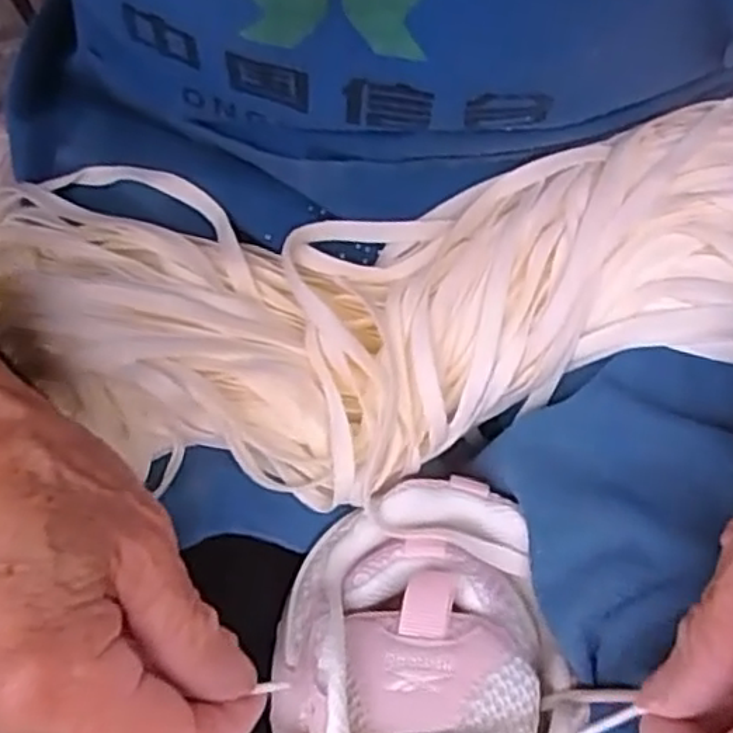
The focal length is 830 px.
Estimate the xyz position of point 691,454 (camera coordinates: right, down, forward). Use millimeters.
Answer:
(112, 30, 281)

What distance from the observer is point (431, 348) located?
12.11 inches

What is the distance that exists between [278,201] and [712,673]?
0.228m

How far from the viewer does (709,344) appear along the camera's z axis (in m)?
0.294

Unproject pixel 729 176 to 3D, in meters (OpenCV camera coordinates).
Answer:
(0.141, -0.074, 0.306)

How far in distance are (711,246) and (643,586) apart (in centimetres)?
12.6

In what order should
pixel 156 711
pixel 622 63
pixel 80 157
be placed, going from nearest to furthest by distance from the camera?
pixel 156 711 → pixel 622 63 → pixel 80 157

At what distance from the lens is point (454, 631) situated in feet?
0.893

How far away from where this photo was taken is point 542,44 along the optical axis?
244 millimetres

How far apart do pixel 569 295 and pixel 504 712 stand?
142 mm

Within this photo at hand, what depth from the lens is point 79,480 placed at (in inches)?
9.09

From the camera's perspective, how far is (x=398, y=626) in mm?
277

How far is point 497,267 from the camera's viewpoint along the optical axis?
1.018 ft

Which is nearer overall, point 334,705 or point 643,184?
point 334,705

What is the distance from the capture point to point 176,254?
317 mm

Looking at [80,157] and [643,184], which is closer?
[643,184]

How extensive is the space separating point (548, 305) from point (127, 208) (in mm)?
173

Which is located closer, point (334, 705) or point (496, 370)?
point (334, 705)

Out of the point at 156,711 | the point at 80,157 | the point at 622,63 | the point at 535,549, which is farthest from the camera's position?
the point at 80,157

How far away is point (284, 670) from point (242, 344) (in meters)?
0.113

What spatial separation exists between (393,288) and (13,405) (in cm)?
14.0

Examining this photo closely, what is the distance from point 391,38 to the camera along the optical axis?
254mm

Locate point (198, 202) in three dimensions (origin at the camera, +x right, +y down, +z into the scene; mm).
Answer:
(-67, -66, 334)
